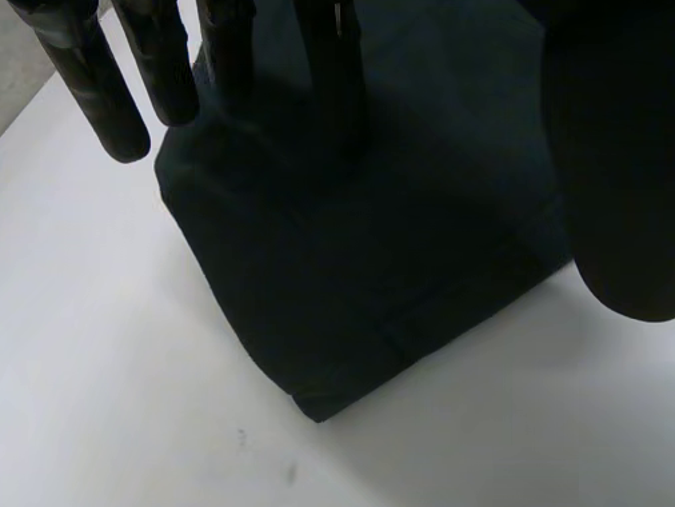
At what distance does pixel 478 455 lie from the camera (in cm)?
13.5

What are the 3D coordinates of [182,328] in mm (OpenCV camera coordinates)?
(-65, 31, 215)

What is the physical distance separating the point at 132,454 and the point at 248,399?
0.050 meters

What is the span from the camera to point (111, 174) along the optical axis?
1.105ft

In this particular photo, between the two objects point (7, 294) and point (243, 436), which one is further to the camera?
point (7, 294)

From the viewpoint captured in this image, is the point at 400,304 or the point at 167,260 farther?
the point at 167,260

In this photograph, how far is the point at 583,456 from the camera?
0.126m

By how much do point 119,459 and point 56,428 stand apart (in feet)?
0.164

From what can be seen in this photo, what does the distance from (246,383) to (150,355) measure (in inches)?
2.24

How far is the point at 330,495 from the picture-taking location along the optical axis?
0.481 ft

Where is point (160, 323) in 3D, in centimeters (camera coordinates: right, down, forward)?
(-7.7, 3.0, 22.5)

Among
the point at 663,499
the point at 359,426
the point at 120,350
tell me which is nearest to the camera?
the point at 663,499

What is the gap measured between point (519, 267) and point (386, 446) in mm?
65

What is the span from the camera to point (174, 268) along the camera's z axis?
241 mm

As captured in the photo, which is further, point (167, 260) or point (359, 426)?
point (167, 260)

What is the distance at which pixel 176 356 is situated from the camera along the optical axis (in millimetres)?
207

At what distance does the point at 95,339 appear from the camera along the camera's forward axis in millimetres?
242

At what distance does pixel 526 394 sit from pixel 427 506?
0.128 feet

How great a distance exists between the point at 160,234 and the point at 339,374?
0.474ft

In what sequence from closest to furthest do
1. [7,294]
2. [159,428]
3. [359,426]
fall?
[359,426]
[159,428]
[7,294]

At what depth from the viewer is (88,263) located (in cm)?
28.7

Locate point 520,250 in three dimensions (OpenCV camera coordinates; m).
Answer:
(0.055, -0.001, 0.158)

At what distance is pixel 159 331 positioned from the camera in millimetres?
222
